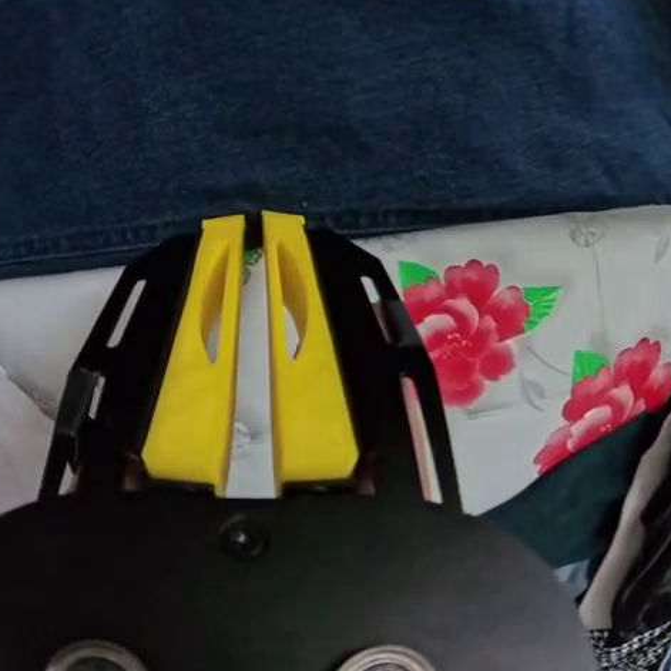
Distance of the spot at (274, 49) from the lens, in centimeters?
17.0 cm

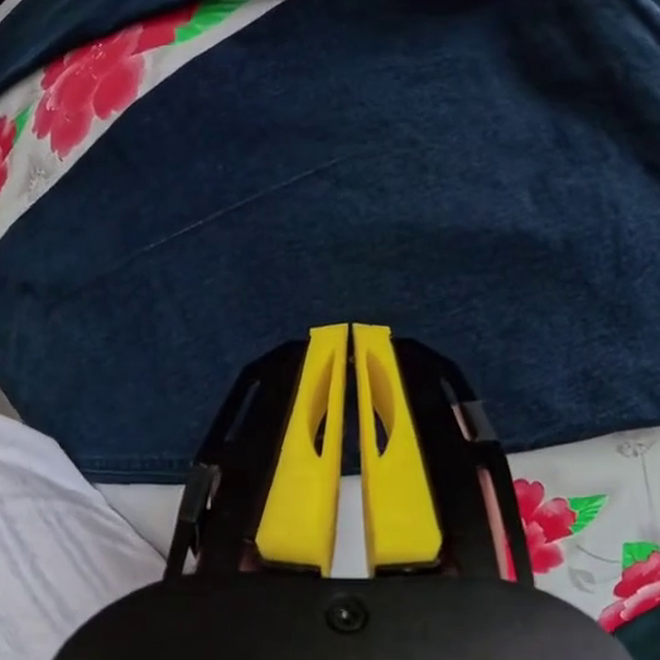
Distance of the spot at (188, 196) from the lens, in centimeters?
23.8 cm

